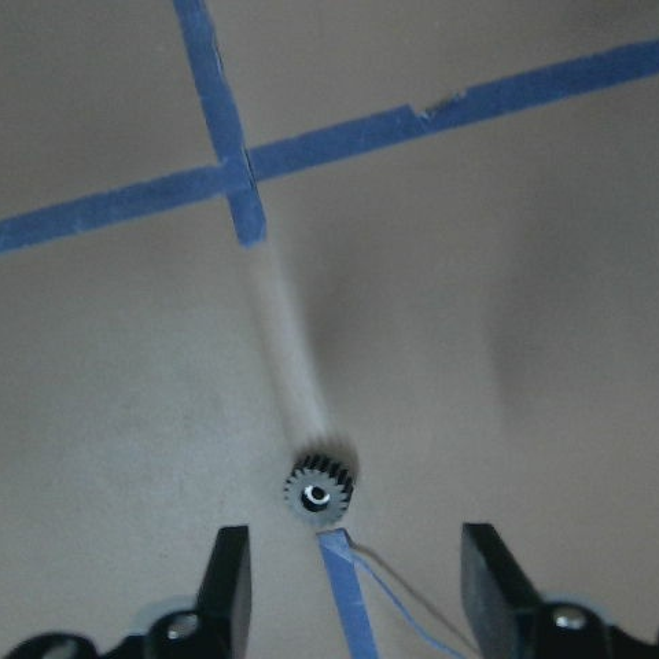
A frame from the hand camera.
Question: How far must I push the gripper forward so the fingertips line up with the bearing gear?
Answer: 56mm

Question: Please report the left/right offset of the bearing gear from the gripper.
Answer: left: 8mm

